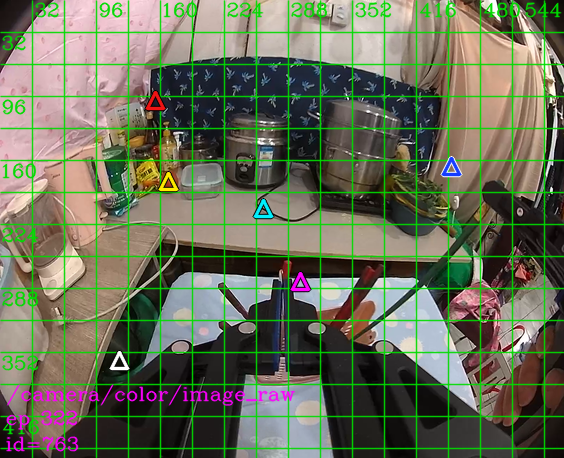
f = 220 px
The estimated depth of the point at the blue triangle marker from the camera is 80.6 centimeters.
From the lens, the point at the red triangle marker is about 80.3 centimeters away.
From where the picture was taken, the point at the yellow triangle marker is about 69.3 centimeters away.
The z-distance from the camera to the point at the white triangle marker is 38.9 centimeters.
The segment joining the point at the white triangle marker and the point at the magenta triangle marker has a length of 57.0 centimeters.
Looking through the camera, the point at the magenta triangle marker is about 50.9 centimeters away.
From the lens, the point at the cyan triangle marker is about 67.4 centimeters away.
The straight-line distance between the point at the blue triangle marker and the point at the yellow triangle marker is 126.3 centimeters.
